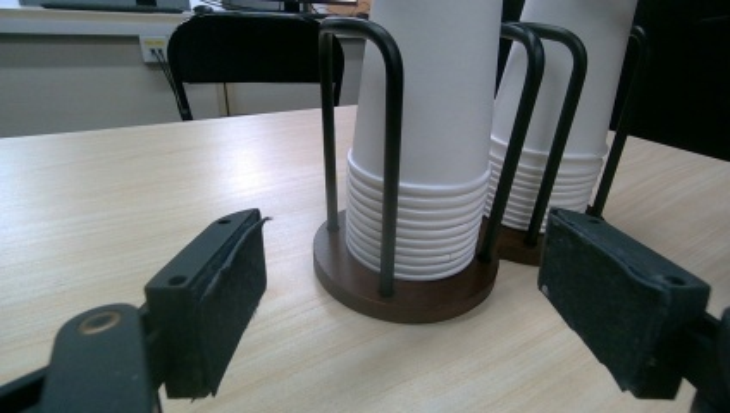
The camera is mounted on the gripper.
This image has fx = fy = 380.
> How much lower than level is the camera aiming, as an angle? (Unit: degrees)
28 deg.
